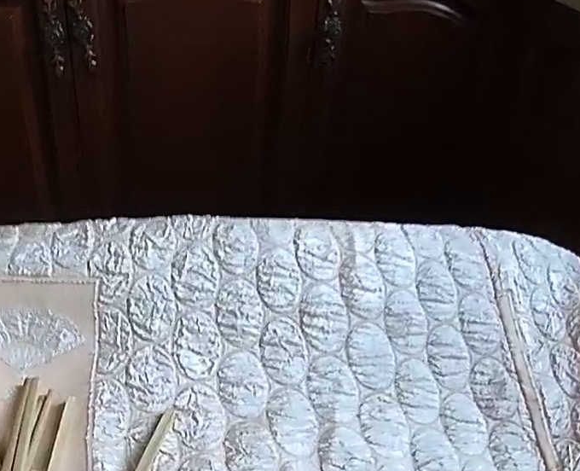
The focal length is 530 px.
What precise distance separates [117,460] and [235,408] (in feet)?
0.253

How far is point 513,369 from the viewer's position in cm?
33.7

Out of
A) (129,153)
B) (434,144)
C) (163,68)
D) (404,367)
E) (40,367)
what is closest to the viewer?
(40,367)

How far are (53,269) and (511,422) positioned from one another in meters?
0.320

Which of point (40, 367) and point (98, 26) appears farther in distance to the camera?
point (98, 26)

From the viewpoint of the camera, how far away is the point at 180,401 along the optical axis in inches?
11.65

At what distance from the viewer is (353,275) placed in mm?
356

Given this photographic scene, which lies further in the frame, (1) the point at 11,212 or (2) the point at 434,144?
(2) the point at 434,144

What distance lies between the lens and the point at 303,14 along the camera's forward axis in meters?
0.825

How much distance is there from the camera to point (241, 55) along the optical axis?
84.5cm

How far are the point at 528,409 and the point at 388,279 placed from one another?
13.1 cm

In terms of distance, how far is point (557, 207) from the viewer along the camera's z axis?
2.790 ft

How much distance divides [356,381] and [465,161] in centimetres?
83.3

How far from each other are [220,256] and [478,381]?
193 mm

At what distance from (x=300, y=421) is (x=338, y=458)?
0.106 feet

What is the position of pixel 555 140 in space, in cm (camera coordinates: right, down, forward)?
(47.2, -18.8, 83.9)

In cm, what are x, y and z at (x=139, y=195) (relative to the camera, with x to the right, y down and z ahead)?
(-27.6, -7.9, 95.7)

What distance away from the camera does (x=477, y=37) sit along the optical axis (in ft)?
2.941

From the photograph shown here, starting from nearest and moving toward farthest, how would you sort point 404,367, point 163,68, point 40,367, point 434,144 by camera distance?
point 40,367 → point 404,367 → point 163,68 → point 434,144

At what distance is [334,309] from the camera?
1.130ft

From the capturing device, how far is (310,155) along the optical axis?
982 mm

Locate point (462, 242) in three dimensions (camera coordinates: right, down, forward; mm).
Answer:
(133, 0, 392)

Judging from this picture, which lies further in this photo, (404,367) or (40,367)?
(404,367)
